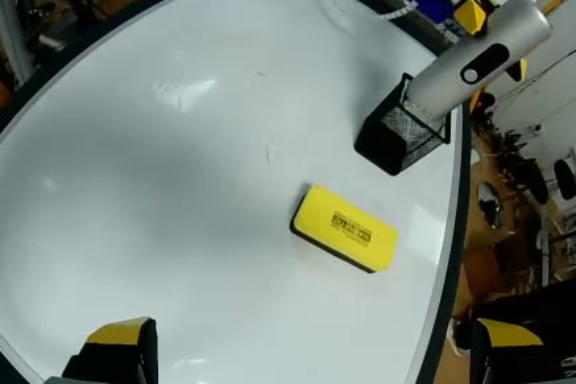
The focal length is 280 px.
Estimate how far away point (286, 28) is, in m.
0.396
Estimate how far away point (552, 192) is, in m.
2.290
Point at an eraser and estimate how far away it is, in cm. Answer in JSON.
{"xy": [345, 227], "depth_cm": 27.4}
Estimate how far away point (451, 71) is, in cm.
22.3
